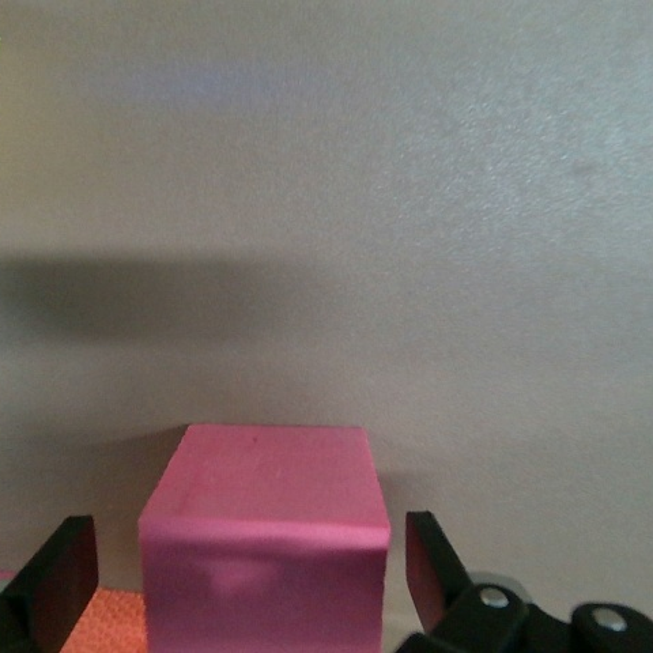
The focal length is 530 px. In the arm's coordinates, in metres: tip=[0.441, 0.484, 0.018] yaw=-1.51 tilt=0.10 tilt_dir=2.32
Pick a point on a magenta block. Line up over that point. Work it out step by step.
Magenta block: at (260, 538)
Where the gripper would land: (252, 520)
Error right in the image: about 0.008 m
Error up in the image: about 0.018 m, after correcting for the viewing angle (in raw pixels, the point is below the landing spot)
Image right, in the arm's axes = (cos(yaw), sin(yaw)) = (cos(-1.51), sin(-1.51)) = (0.061, -0.998)
Image up, in the arm's axes = (-sin(yaw), cos(yaw)) = (0.998, 0.061)
Move = error right * image right + error up * image up = 0.008 * (0.061, -0.998) + 0.018 * (0.998, 0.061) = (0.018, -0.007) m
New position = tip + move = (0.441, 0.484) + (0.018, -0.007) = (0.459, 0.477) m
Distance to move = sqrt(0.018^2 + (-0.007)^2) = 0.019 m
Lined up before moving (within 0.02 m)? 0.019 < 0.02, so yes
